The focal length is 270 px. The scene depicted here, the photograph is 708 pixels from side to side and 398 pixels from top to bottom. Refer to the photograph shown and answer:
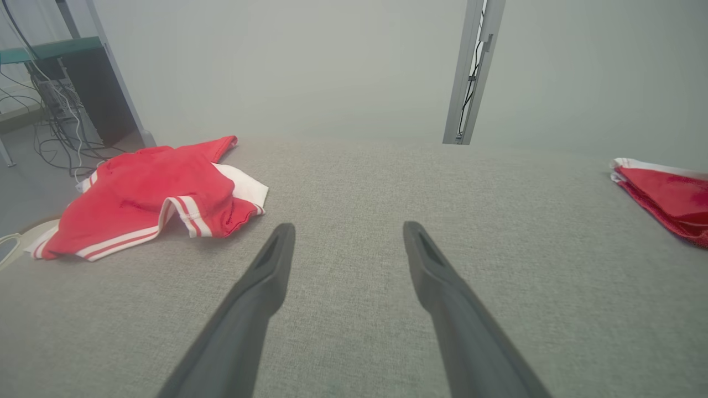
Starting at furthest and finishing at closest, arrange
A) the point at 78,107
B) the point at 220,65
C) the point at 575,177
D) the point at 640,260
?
the point at 78,107 > the point at 220,65 > the point at 575,177 > the point at 640,260

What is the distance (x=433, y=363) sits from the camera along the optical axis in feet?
0.54

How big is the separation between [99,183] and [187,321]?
21.7 cm

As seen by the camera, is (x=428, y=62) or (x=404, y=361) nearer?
(x=404, y=361)

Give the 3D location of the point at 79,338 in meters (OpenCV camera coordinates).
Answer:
(-0.192, 0.103, 0.184)

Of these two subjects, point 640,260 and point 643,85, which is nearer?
point 640,260

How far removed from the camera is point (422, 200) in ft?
0.95

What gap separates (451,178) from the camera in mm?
327

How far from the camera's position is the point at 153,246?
0.817ft

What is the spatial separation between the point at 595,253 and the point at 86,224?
0.46 metres

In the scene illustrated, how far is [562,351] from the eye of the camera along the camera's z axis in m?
0.16

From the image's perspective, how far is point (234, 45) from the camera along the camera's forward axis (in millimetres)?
700

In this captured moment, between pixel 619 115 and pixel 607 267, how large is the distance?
2.046 feet

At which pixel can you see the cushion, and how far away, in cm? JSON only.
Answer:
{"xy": [354, 177], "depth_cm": 33.6}

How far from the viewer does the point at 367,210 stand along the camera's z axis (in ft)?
0.91

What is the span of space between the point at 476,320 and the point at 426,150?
1.238 feet

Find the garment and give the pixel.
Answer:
(670, 195)

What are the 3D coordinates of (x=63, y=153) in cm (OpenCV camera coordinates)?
(-148.6, -20.9, 135.6)

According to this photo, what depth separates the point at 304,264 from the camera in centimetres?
22.3
